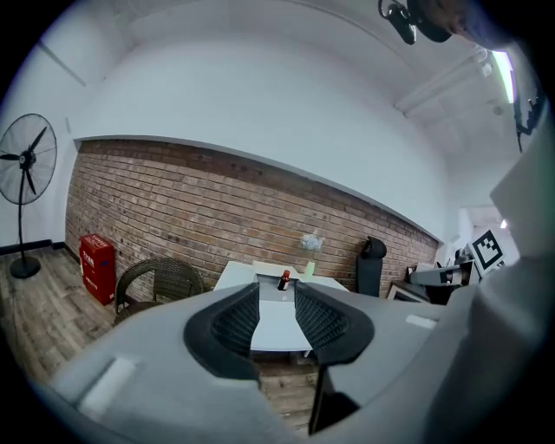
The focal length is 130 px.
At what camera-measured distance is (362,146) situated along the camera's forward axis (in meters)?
0.834

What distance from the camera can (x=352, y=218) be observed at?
0.996m

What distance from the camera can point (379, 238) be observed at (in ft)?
3.478

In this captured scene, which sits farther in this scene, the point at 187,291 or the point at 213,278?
the point at 213,278

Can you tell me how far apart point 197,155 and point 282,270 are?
957mm

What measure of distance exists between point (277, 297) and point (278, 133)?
89.8 cm

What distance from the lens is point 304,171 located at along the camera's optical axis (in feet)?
2.552

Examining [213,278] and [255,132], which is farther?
[213,278]

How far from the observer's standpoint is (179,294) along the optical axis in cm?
65.7

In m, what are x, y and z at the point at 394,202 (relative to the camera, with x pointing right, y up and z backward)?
(1.019, 0.158, -0.910)

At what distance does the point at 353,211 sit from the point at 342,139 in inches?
22.48

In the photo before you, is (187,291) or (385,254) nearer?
(187,291)

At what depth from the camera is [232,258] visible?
2.777 ft

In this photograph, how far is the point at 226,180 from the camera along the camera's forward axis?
83.1cm

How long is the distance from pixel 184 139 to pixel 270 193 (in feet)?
2.218

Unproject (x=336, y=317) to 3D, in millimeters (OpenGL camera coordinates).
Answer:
(35, -57, -63)

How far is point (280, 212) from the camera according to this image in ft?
2.938

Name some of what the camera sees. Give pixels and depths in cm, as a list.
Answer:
- box [265,280]: 62.7 cm
- bottle [284,280]: 60.1 cm
